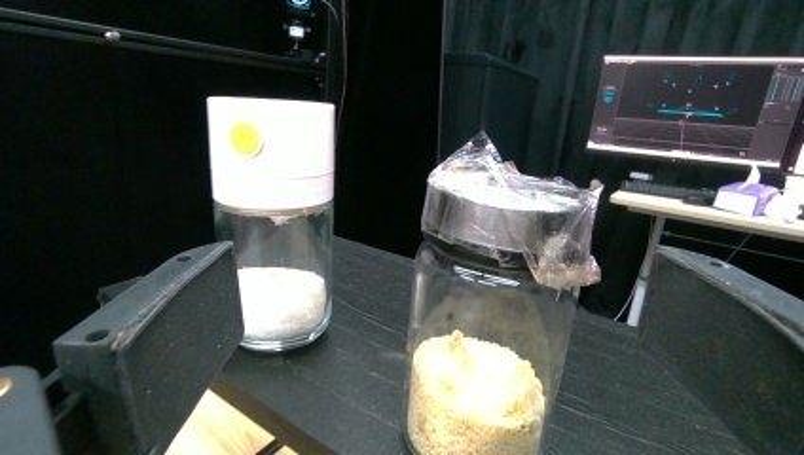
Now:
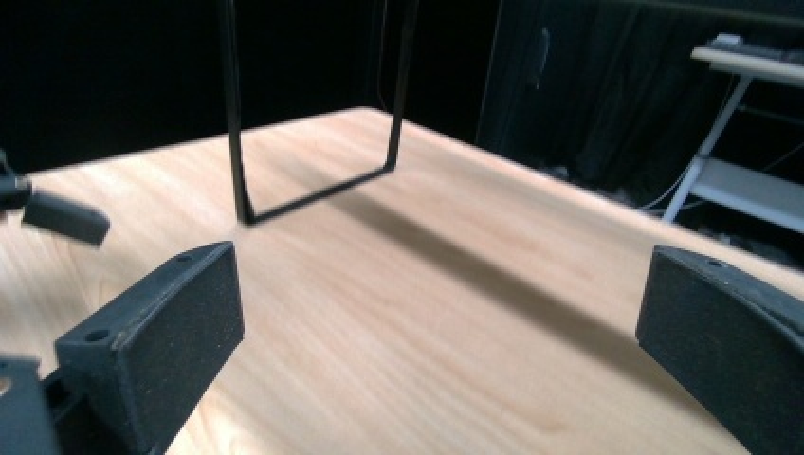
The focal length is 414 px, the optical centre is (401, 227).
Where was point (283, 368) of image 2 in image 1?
out of view
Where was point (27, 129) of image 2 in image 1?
out of view
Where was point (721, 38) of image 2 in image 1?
[633, 175]
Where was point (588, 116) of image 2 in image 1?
hidden
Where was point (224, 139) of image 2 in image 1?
hidden
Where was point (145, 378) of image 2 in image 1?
on the gripper
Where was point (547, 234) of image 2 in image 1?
out of view
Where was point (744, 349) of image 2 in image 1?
on the gripper
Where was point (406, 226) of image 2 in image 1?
out of view
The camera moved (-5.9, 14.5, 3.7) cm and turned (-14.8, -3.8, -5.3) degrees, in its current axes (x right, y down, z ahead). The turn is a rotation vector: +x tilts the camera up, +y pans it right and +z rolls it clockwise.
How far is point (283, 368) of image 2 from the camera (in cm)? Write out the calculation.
Match in image 1: out of view, so can't triangulate
Depth by eye: about 23.7 cm
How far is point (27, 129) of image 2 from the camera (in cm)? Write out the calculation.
Match in image 1: out of view, so can't triangulate
Depth by eye: about 91.5 cm
